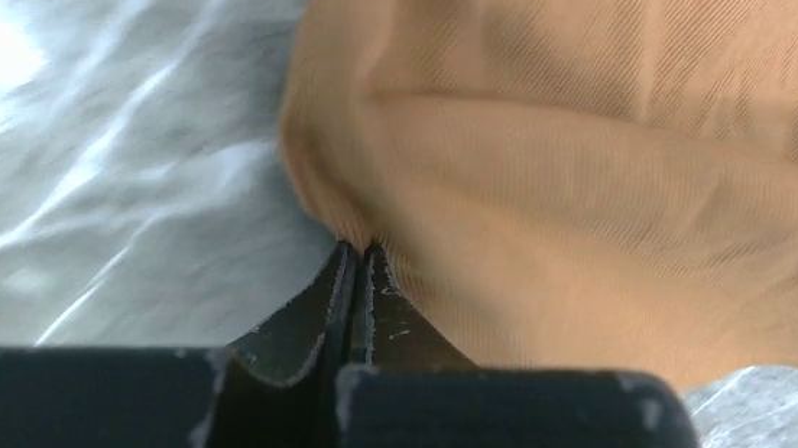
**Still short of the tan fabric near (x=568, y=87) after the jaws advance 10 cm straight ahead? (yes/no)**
no

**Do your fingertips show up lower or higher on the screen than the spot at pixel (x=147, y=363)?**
higher

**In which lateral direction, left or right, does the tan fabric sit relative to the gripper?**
right

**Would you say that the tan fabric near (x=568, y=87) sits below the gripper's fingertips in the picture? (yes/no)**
no

